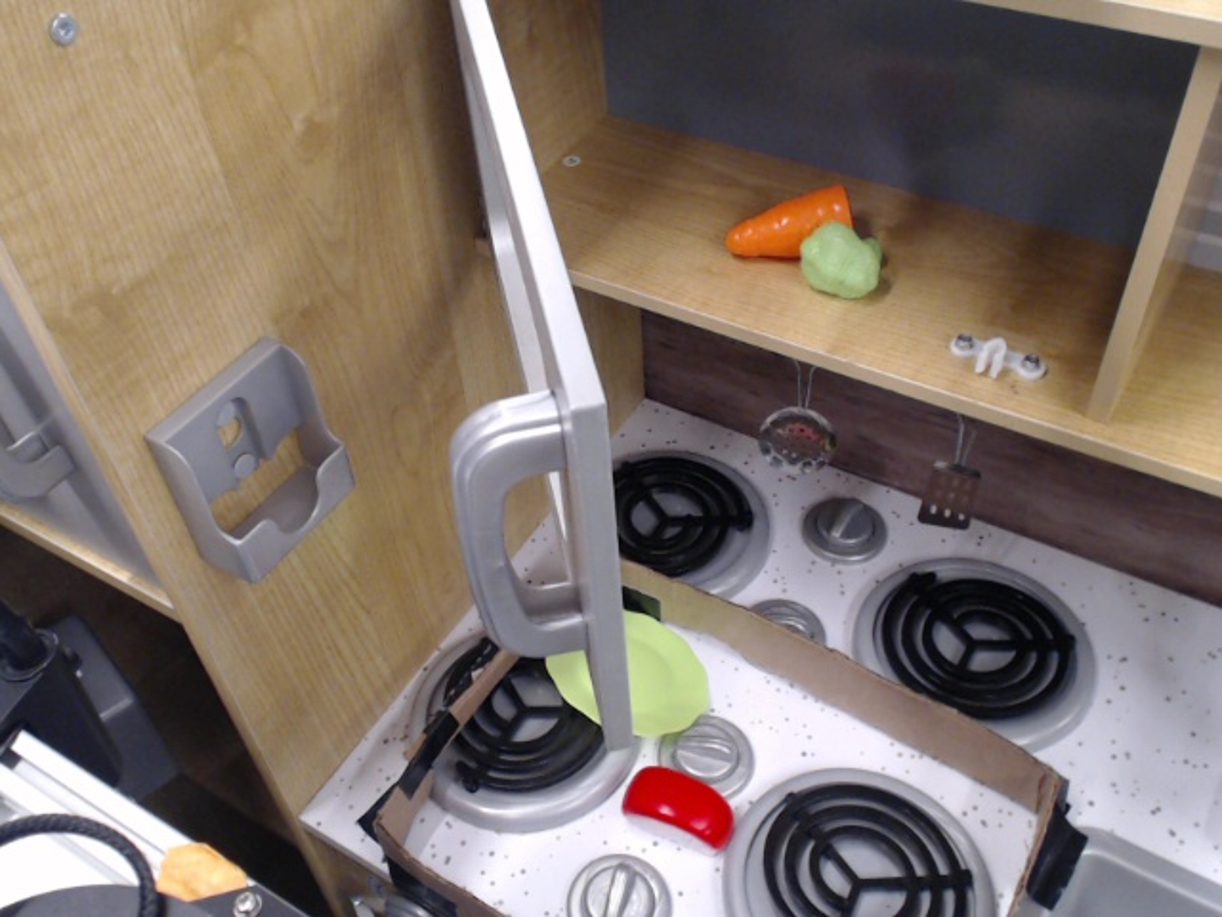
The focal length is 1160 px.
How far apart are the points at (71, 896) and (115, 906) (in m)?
0.012
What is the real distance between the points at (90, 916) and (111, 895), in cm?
0.6
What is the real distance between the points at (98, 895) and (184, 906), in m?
0.022
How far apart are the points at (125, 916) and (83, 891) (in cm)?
1.4
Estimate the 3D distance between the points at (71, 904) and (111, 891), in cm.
0.9
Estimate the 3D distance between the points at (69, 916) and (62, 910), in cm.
0.3
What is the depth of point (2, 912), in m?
0.279
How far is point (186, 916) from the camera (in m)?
0.276
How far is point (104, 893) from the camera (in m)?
0.282
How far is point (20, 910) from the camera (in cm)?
28.0
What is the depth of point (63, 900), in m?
0.281
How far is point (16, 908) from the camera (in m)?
0.280
